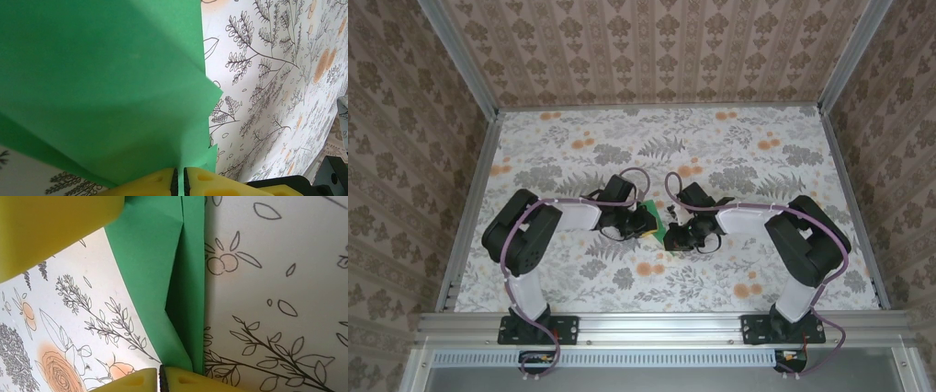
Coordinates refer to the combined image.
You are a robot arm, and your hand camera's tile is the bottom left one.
depth at the paper at (x=149, y=251)	7.9 centimeters
wrist-cam TCP alignment to the paper at (x=149, y=251)	left by 0.4 centimeters; up by 4.6 centimeters
